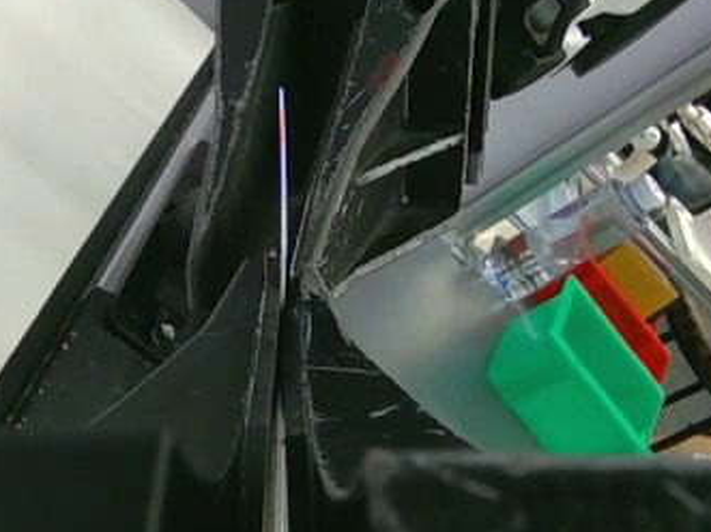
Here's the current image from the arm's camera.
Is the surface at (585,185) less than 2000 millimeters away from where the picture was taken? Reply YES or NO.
YES

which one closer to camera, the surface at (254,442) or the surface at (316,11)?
the surface at (254,442)

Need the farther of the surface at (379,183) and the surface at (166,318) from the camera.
the surface at (166,318)

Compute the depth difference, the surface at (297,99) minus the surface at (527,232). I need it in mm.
-667 millimeters

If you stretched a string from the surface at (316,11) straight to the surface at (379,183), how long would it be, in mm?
47 millimeters

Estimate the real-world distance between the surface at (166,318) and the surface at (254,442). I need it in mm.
432 millimeters

